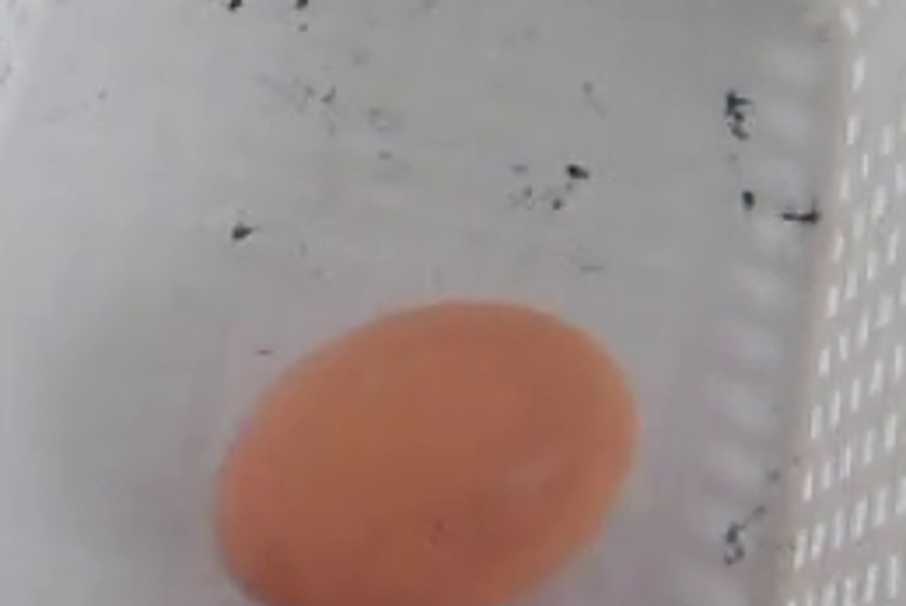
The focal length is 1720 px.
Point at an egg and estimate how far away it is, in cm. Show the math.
Position in the image: (428, 467)
Edges: (218, 520), (635, 416)
Apparent span = sqrt((635 - 218)^2 + (520 - 416)^2) = 430 px
True span ≈ 6.0 cm
Depth = focal length * true span / apparent span = 1720 * 6.0 / 430 = 24.0 cm
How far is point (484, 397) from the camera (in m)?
0.239
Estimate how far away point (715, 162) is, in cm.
26.4
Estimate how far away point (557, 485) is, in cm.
23.3
